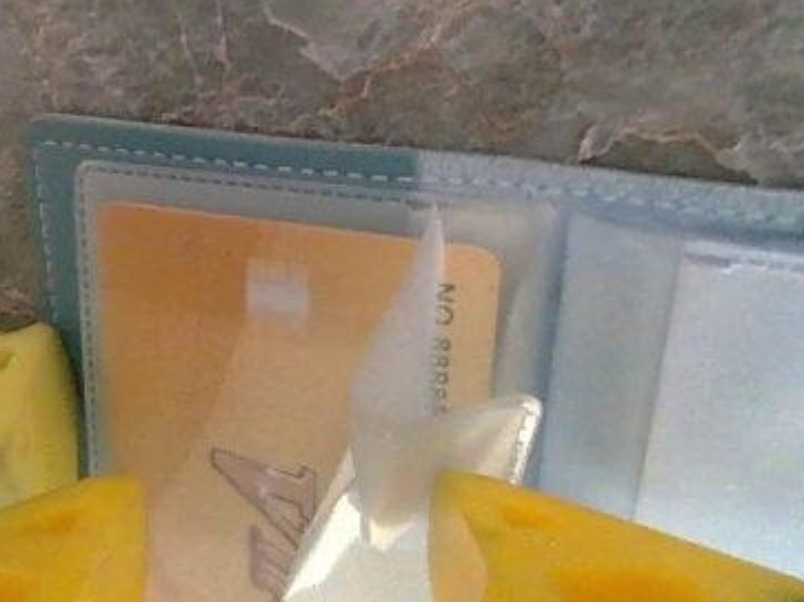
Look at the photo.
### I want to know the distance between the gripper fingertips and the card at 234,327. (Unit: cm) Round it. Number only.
3

